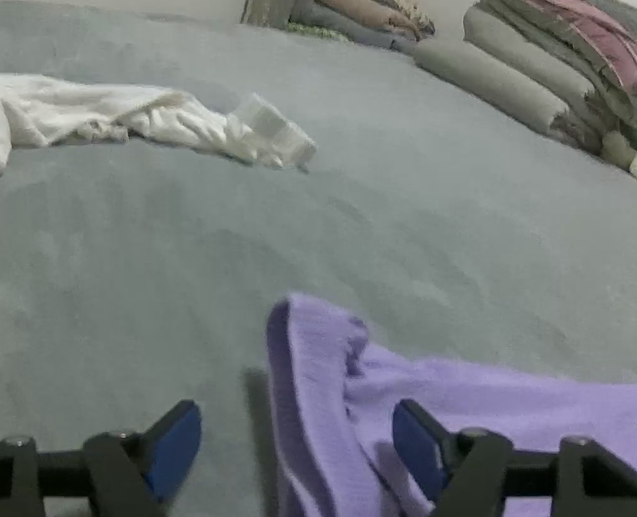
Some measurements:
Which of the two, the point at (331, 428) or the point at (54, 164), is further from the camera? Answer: the point at (54, 164)
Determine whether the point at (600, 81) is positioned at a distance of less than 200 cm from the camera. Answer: yes
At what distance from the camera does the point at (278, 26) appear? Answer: 245.3 cm
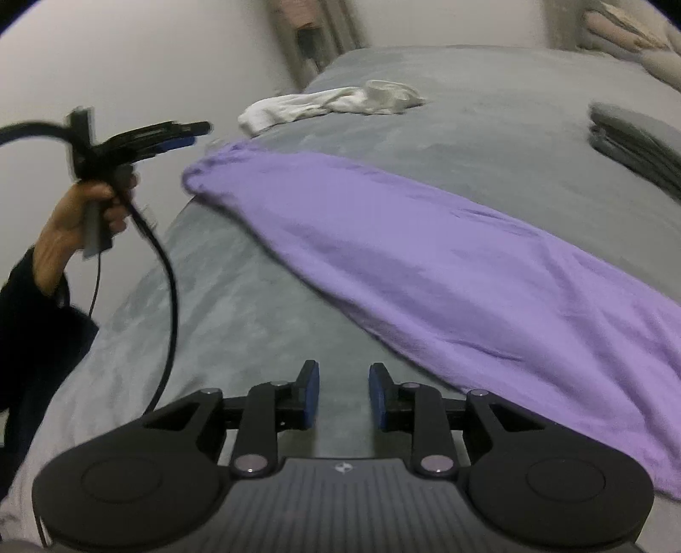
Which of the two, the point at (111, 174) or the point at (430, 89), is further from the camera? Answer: the point at (430, 89)
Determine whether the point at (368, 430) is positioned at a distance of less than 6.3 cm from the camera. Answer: no
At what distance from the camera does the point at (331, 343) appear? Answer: 17.7 cm
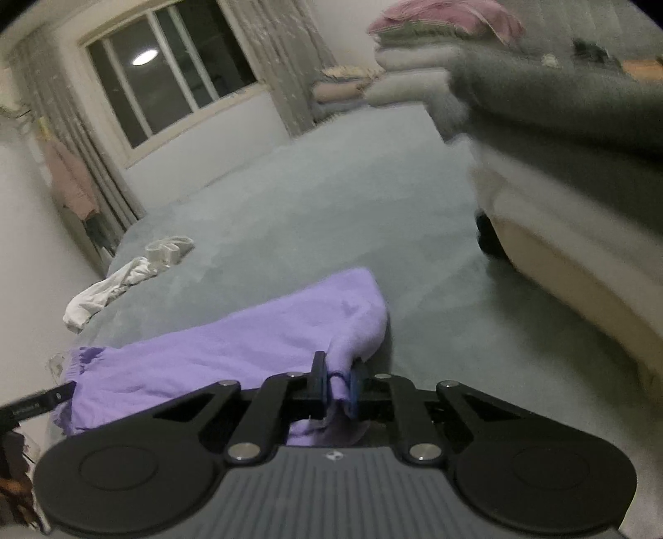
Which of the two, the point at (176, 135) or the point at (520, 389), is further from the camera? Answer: the point at (176, 135)
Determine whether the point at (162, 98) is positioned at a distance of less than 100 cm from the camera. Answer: no
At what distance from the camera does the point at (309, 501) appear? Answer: 4.2 cm
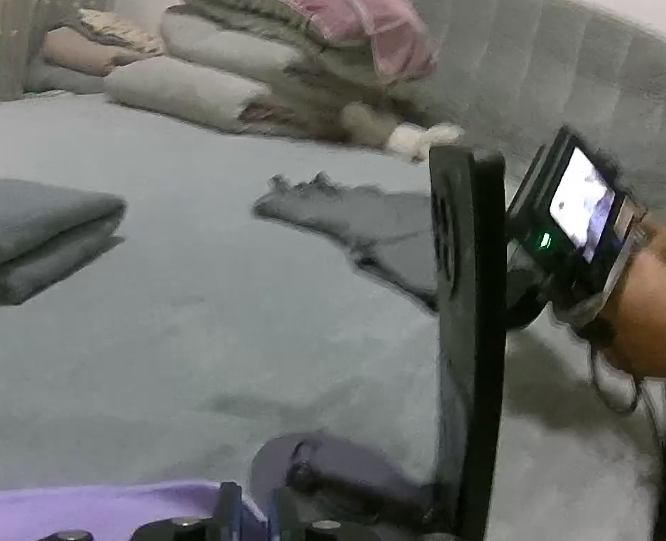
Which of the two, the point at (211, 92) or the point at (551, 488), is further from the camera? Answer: the point at (211, 92)
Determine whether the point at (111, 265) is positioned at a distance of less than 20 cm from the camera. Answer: no
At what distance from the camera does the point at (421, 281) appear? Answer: 48.8 cm
